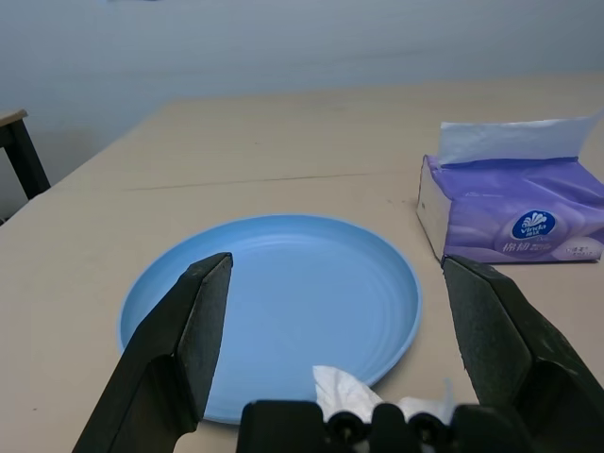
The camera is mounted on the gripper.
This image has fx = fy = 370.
camera depth of the surface at x=573, y=142 (cm): 26
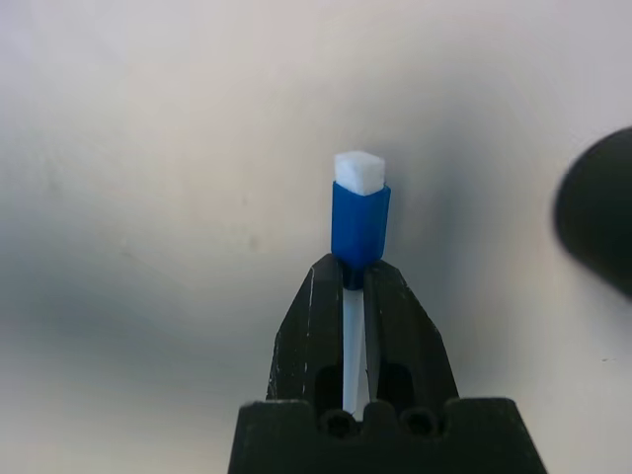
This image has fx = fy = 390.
camera depth of the surface at x=485, y=153 (cm): 14
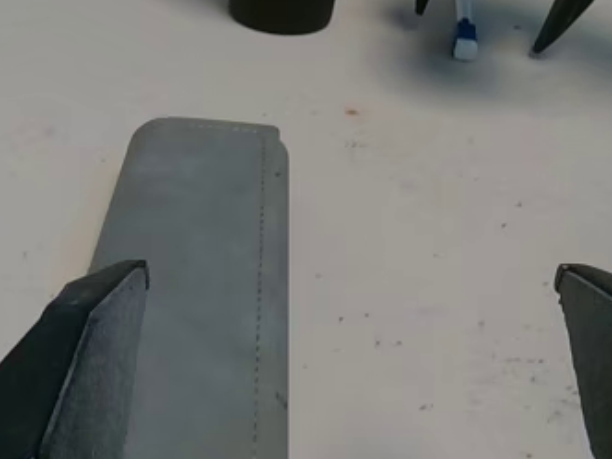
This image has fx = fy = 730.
camera depth of the surface at x=419, y=83 (cm): 36
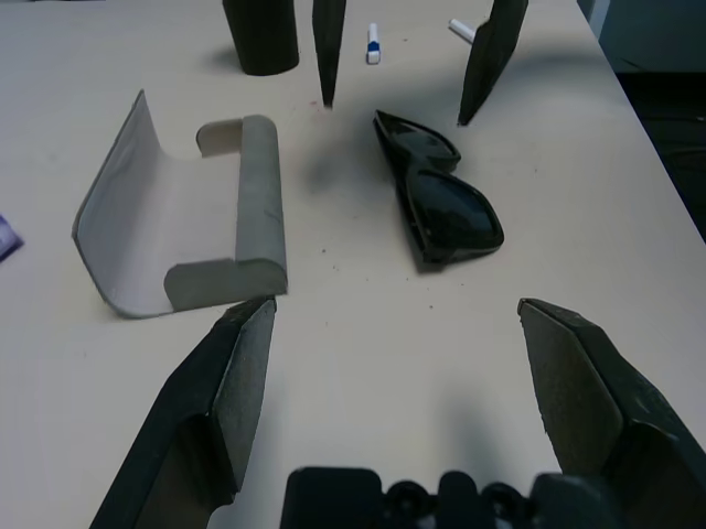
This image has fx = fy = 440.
camera depth of the surface at x=478, y=164 (cm): 27
